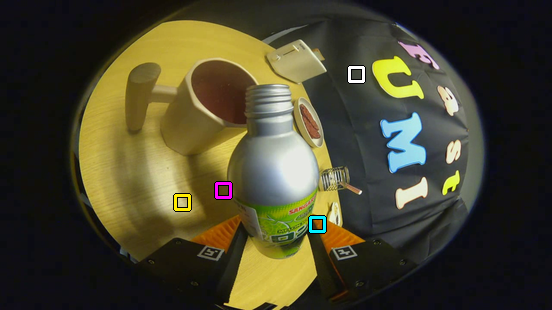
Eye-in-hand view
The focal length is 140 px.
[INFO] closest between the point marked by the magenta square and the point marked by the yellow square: The point marked by the yellow square
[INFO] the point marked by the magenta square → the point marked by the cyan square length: 5.9 inches
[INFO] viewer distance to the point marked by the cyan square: 4.6 inches
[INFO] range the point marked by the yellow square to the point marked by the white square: 36.2 inches
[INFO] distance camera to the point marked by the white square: 21.5 inches
